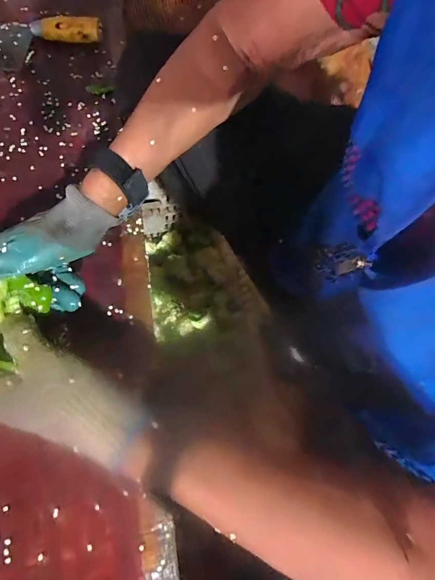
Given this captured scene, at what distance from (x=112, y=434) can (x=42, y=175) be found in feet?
1.054

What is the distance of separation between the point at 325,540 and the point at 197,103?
32.5cm

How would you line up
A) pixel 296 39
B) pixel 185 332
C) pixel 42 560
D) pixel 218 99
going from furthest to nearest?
pixel 185 332, pixel 42 560, pixel 218 99, pixel 296 39

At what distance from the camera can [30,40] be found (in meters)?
0.410

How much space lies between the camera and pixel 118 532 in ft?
1.155

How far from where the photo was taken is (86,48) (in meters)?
0.429

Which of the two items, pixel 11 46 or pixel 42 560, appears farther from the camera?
pixel 11 46

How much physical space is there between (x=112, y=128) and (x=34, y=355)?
0.326m

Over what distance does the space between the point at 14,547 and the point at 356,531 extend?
0.972 ft

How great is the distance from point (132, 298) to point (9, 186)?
0.211 m

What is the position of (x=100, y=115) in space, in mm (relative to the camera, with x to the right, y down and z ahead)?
(-163, -242, 430)

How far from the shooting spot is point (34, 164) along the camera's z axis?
0.398 meters

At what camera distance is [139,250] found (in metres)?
0.412

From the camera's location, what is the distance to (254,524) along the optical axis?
253 millimetres

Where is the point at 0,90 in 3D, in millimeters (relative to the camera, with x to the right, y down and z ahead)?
(-300, -278, 404)

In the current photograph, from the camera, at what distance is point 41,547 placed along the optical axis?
335 millimetres

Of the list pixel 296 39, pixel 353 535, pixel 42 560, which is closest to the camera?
pixel 353 535

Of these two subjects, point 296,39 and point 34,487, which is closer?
point 296,39

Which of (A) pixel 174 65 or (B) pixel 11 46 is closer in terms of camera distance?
(A) pixel 174 65

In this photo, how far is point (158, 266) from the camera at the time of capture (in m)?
0.664

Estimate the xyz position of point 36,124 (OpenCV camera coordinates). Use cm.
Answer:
(-24.3, -22.4, 40.6)

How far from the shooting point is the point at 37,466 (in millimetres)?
345

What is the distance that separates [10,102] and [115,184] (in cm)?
28.5
